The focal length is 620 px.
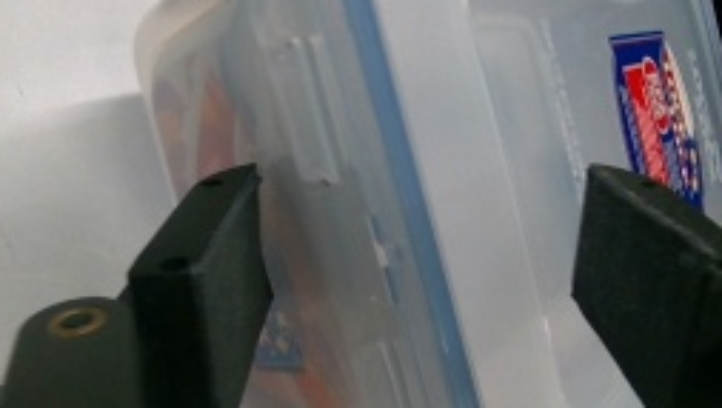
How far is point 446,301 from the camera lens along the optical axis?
0.088m

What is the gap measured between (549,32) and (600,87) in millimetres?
29

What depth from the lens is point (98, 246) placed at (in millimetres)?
132

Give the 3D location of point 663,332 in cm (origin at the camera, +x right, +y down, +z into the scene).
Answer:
(4.1, 1.7, 8.1)

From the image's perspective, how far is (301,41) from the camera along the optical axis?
0.293 ft

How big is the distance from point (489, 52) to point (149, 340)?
8.1 centimetres

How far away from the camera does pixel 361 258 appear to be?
9.1cm

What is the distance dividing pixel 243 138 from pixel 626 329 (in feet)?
0.222

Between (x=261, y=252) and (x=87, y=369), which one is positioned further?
(x=261, y=252)

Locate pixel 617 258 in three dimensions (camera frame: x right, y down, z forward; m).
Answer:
(0.040, 0.008, 0.094)

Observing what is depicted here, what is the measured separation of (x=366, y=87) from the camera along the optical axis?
88mm

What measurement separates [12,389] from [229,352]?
0.027 metres

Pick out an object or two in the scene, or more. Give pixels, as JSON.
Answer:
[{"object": "lid", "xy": [520, 169]}]

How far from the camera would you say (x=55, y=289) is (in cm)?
12.3

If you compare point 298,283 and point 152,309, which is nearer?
point 152,309

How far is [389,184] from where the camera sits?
0.089 metres

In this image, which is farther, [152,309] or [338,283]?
[338,283]

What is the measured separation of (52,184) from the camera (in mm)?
131
